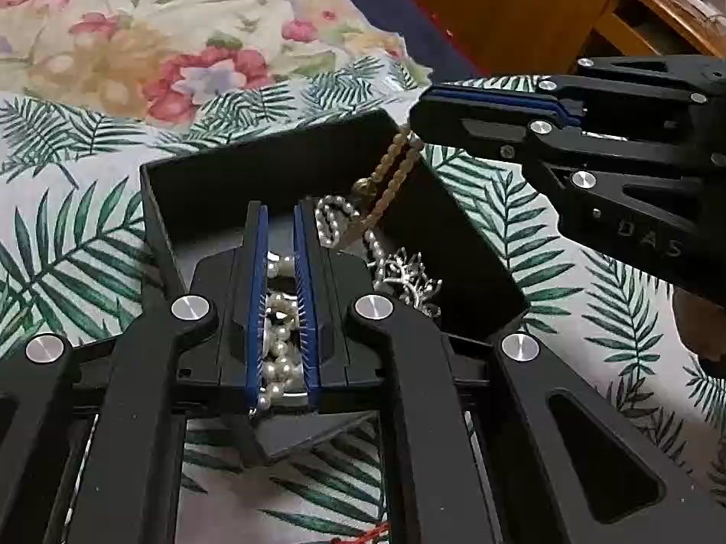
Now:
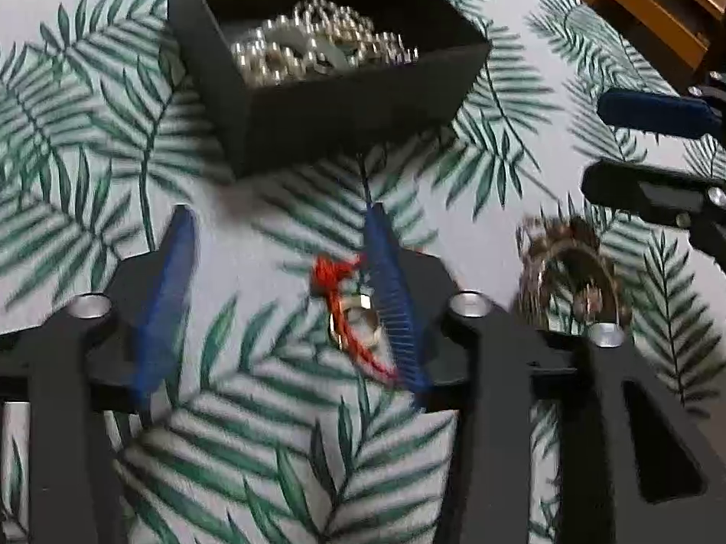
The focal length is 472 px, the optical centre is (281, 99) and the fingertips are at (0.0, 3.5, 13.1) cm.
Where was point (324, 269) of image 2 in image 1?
out of view
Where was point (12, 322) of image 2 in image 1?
out of view
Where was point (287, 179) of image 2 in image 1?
[297, 459]
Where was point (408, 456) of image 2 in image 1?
out of view
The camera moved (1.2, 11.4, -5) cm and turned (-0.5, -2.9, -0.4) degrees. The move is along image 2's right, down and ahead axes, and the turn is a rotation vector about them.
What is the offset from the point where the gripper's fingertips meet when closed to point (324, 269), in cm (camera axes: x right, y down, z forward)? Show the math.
Same point in image 1: out of view, so can't triangulate
Estimated depth ≈ 17.0 cm
Right of the camera ≈ 1.6 cm
Down from the camera ≈ 6.4 cm
From the fingertips = (right, down, depth) - fingertips = (1.6, 6.4, 17.0) - (0.0, 3.5, 13.1) = (1.6, 2.9, 3.9) cm
Would the fingertips close on that exact spot? no
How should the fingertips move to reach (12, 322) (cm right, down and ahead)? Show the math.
Same point in image 1: out of view, so can't triangulate
Estimated depth ≈ 13.6 cm
Right of the camera ≈ -9.7 cm
Down from the camera ≈ 8.0 cm
From the fingertips = (right, down, depth) - fingertips = (-9.7, 8.0, 13.6) - (0.0, 3.5, 13.1) = (-9.7, 4.5, 0.5) cm
Would the fingertips close on that exact spot? no
